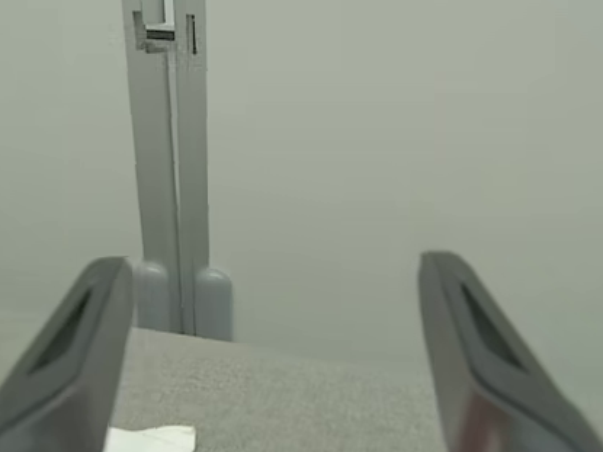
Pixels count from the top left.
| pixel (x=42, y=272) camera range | 80 centimeters |
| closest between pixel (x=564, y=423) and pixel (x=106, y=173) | pixel (x=564, y=423) |
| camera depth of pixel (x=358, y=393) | 39 centimeters |
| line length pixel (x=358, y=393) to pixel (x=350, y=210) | 33 centimeters |
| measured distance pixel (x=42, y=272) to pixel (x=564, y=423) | 79 centimeters |
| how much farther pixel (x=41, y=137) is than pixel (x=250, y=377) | 32 centimeters |
